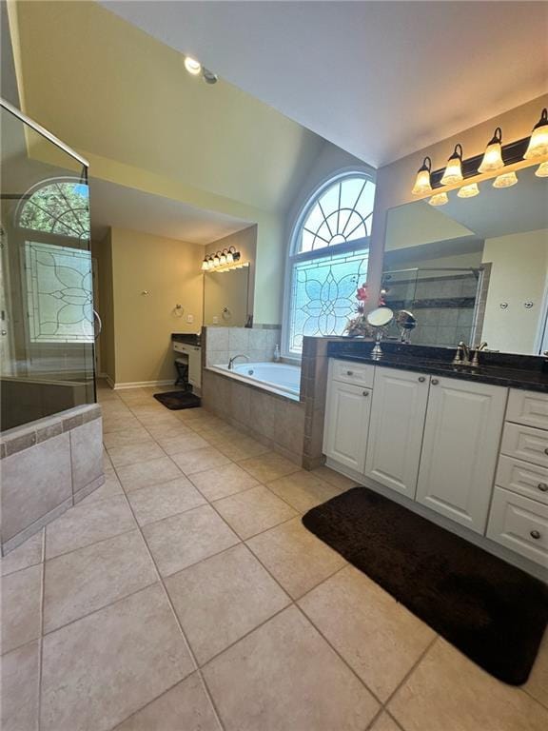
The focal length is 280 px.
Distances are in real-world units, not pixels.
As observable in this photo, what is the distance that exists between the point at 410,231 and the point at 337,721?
8.93ft

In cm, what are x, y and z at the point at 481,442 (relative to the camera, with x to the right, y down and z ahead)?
(101, 37, 139)

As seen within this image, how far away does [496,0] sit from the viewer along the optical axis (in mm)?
1205

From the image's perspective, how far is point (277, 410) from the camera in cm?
245

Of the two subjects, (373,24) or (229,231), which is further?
(229,231)

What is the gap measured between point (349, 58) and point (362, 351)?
67.8 inches

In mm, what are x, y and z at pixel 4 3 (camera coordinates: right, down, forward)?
(-1551, -2082, 1639)

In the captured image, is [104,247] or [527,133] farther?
[104,247]

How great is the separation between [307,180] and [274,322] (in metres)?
1.82

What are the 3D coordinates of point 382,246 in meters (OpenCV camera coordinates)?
(0.95, -1.04, 2.49)

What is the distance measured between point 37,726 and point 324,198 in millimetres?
4193

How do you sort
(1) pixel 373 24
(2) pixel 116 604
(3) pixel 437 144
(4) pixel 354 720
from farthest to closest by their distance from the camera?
(3) pixel 437 144 > (1) pixel 373 24 > (2) pixel 116 604 > (4) pixel 354 720

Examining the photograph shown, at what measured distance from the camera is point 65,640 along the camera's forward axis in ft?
3.17

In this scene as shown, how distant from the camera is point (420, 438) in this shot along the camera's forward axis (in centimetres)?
163

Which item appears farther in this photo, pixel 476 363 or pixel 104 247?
pixel 104 247

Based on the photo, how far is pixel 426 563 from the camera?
1.37 meters

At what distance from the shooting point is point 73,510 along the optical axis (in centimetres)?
162

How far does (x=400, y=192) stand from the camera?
2.34 meters

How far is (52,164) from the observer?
2598 millimetres

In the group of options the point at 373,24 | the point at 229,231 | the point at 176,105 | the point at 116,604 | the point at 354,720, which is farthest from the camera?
the point at 229,231

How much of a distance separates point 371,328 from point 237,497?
171cm

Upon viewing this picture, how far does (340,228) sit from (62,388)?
3091 mm

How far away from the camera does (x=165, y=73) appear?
7.83 ft
